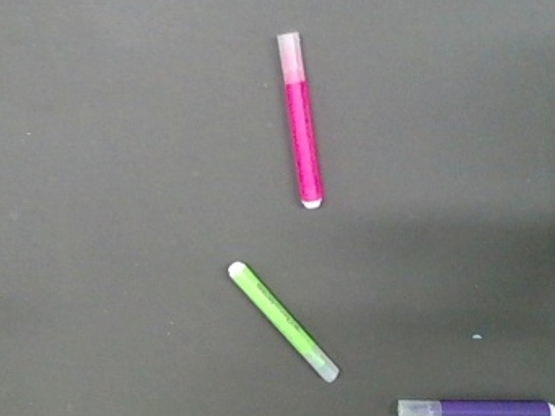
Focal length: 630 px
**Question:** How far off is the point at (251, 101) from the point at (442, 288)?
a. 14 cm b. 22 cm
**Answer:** b

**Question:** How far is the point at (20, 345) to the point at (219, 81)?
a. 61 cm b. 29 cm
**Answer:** b

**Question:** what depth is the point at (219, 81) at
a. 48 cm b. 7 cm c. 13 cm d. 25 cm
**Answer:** a

